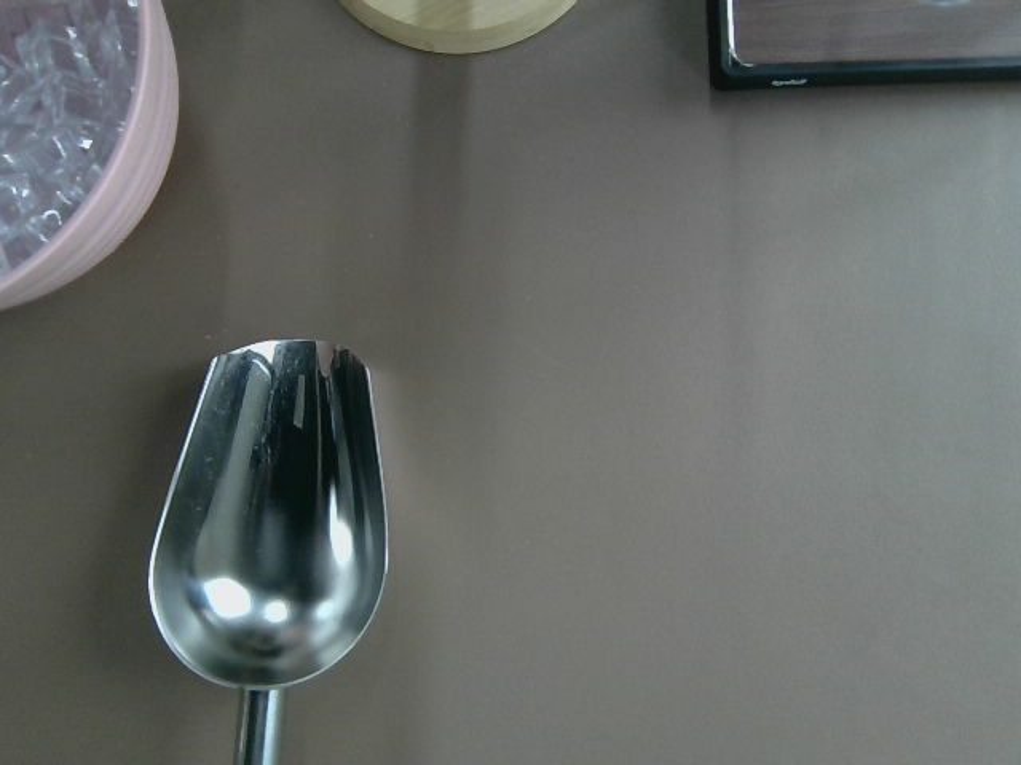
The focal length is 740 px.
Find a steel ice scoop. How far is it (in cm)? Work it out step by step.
Location: (273, 512)
Opposite edges: (231, 685), (334, 347)
Size in pixels = sqrt((334 - 231)**2 + (685 - 347)**2) = 353 px
True size ~ 14.7 cm
Depth = focal length * true size / size in pixels = 740 * 14.7 / 353 = 30.8 cm
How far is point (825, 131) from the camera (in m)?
0.353
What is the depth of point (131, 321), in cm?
34.6
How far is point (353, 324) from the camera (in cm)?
34.7
